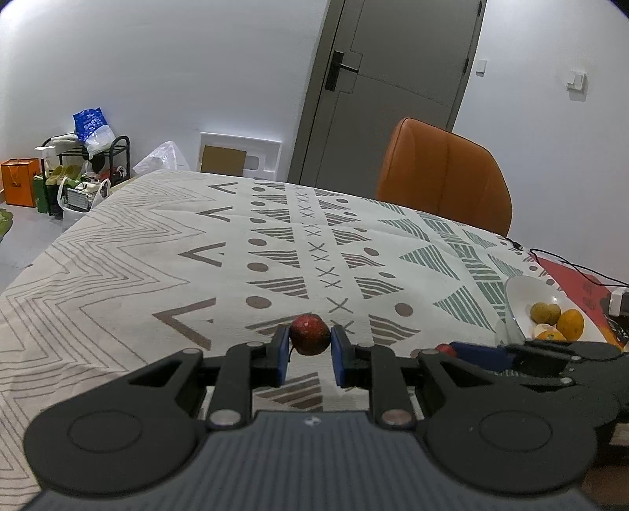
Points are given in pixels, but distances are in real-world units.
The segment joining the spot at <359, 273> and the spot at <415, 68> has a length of 162.1 centimeters.
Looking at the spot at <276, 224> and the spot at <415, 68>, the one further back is the spot at <415, 68>.
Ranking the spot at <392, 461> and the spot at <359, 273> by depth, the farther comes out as the spot at <359, 273>.
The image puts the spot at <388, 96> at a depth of 142.1 centimeters.
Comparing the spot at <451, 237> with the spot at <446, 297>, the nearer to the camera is the spot at <446, 297>.
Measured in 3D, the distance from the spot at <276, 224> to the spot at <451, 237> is 27.6 centimeters.
